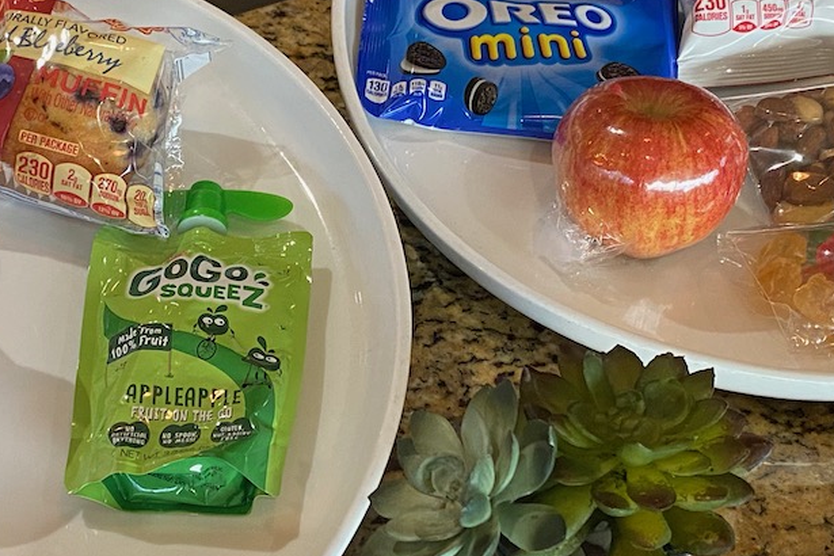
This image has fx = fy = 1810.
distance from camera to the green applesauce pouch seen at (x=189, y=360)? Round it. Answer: 68 cm.
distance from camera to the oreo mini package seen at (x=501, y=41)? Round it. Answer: 82 cm.
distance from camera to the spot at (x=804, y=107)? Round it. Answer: 79 cm.
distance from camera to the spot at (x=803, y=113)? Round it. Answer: 79 cm.
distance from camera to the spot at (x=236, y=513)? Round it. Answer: 67 cm.
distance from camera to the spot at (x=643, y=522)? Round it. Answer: 57 cm.
